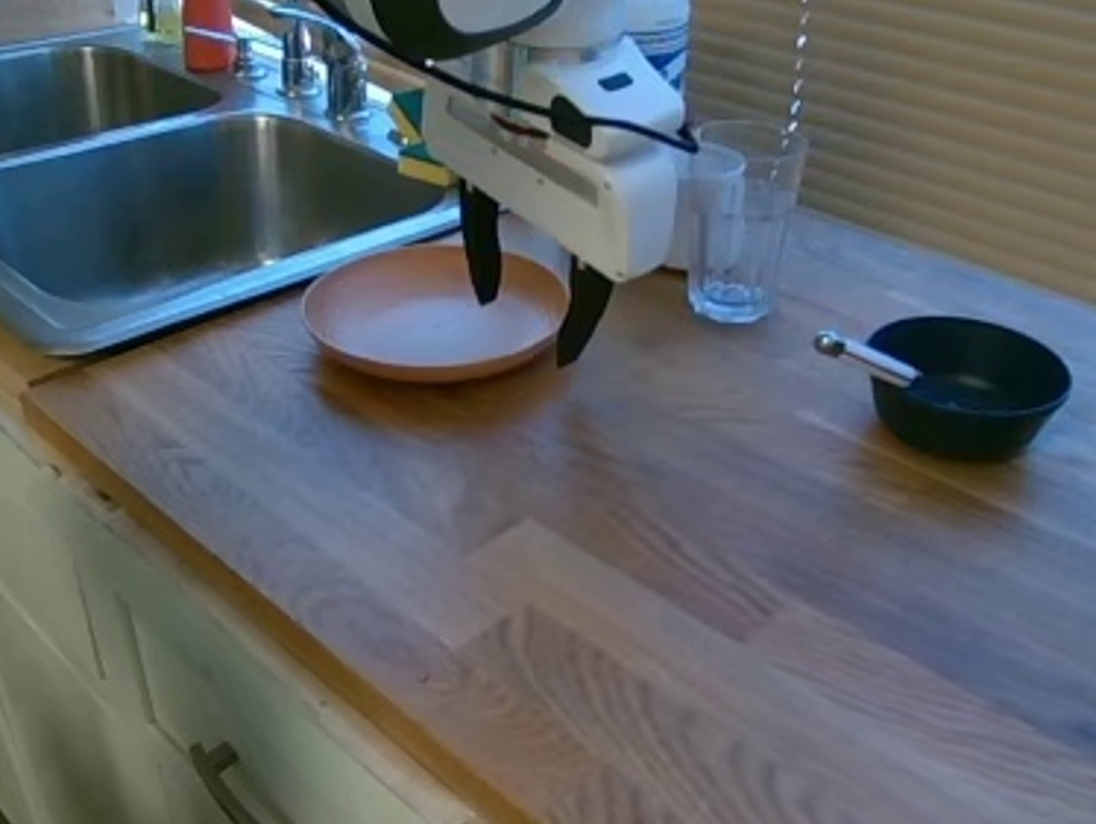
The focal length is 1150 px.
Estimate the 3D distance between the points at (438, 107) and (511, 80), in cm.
11.8
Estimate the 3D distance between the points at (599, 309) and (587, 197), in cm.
9.2
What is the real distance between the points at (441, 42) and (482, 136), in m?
0.17
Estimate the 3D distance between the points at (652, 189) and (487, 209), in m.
0.15
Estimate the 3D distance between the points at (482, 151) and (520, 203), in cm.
4.3
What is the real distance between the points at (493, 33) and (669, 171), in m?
0.14
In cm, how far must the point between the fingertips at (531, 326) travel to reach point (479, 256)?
5.9
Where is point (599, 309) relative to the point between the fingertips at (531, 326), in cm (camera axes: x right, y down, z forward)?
4.2, -0.7, -5.6
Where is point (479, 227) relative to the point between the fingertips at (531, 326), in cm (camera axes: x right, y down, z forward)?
-3.5, -6.5, -1.9
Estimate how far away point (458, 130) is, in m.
0.73
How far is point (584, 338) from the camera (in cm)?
74.0
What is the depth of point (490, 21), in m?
0.55
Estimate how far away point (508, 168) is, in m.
0.70
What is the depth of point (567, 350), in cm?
73.9
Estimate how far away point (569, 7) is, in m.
0.60
